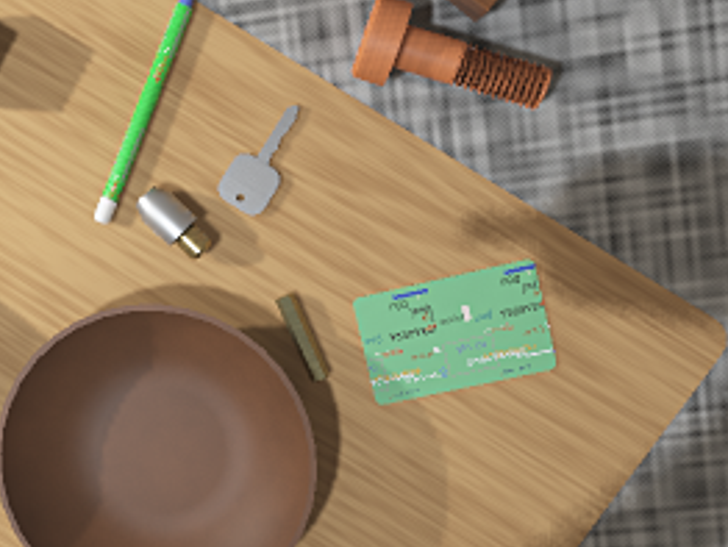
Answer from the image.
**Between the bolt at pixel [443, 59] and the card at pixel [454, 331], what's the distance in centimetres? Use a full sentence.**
Measured point to point, the bolt at pixel [443, 59] and the card at pixel [454, 331] are 12.8 centimetres apart.

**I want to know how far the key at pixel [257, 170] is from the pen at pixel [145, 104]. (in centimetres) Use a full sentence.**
Measured in 3D, the distance from the key at pixel [257, 170] to the pen at pixel [145, 104] is 6.2 centimetres.

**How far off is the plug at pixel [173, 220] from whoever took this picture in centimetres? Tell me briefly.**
The plug at pixel [173, 220] sits 42.2 centimetres from the camera.

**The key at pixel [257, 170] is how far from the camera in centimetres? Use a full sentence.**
Along the camera's viewing axis, the key at pixel [257, 170] is 43.8 centimetres out.

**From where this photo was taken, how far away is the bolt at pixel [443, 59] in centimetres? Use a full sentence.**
Looking through the camera, the bolt at pixel [443, 59] is about 41.7 centimetres away.

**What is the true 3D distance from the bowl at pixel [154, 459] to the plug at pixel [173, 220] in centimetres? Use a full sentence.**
The plug at pixel [173, 220] lies at a distance from the bowl at pixel [154, 459] of about 12.2 centimetres.

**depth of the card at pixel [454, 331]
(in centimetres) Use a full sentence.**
The estimated depth of the card at pixel [454, 331] from the camera is 45.6 centimetres.

